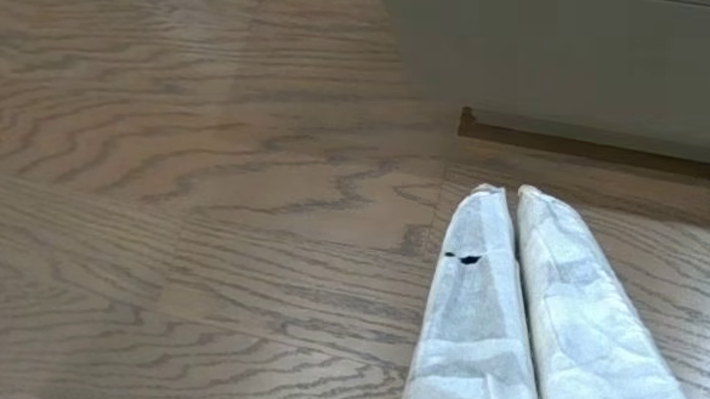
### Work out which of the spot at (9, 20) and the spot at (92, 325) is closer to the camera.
spot at (92, 325)

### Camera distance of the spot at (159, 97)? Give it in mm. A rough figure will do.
1081

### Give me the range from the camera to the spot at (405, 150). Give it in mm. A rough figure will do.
975

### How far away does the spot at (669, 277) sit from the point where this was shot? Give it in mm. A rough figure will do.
850

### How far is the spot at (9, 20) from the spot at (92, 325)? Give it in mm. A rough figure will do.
477

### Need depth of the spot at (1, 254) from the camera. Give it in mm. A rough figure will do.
1057

